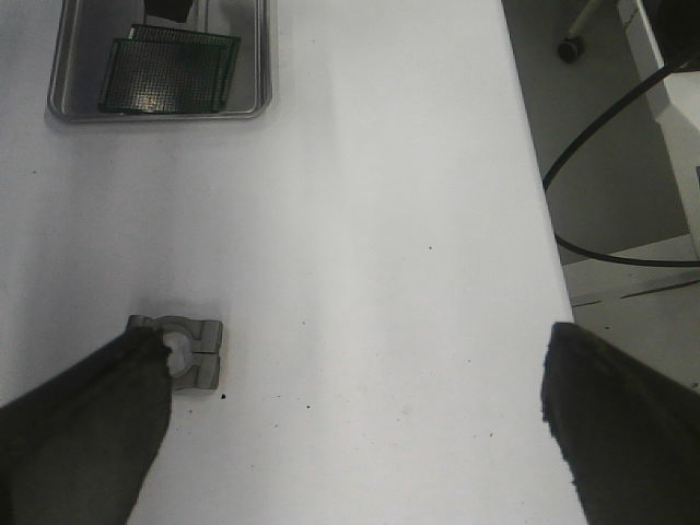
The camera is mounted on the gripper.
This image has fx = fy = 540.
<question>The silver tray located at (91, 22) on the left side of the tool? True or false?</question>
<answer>True.</answer>
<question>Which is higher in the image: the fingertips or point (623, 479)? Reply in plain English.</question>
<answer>The fingertips are higher in the image.</answer>
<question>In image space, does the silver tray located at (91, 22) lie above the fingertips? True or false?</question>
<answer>True.</answer>
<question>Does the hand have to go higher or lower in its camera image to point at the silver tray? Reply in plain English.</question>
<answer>It has to go up to point at the silver tray.</answer>
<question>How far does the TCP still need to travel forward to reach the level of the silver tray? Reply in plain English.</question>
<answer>About 341 mm along the axis.</answer>
